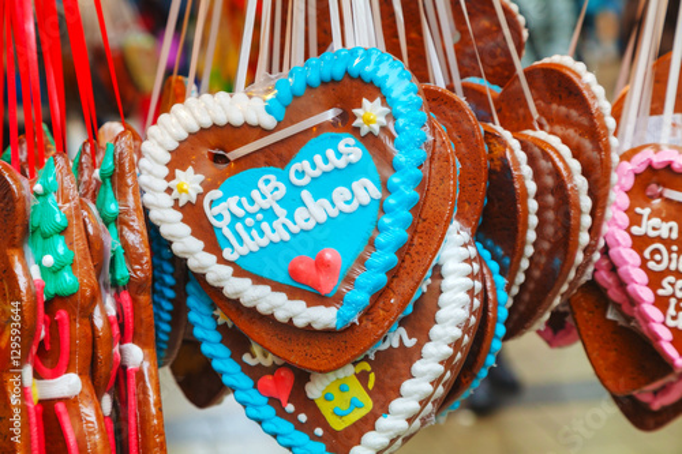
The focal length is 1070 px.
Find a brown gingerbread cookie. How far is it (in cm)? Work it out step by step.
Location: (296, 262)
Edges: (253, 98), (359, 352)
Size in the image = sqrt((359 - 253)^2 + (352 - 98)^2) = 275 px
Real size ≈ 14.9 cm
Distance = focal length * real size / size in the image = 1070 * 14.9 / 275 = 58.0 cm
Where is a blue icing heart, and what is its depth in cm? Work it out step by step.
Location: (300, 209)
Edges: (218, 243), (378, 175)
Size in the image = sqrt((378 - 218)^2 + (243 - 175)^2) = 174 px
Real size ≈ 9.4 cm
Distance = focal length * real size / size in the image = 1070 * 9.4 / 174 = 57.8 cm
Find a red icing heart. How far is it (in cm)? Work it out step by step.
Location: (317, 270)
Edges: (289, 271), (340, 269)
Size in the image = sqrt((340 - 289)^2 + (271 - 269)^2) = 51 px
Real size ≈ 2.7 cm
Distance = focal length * real size / size in the image = 1070 * 2.7 / 51 = 56.6 cm
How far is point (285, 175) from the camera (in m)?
0.582
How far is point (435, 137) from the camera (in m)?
0.578
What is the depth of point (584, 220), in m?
0.622
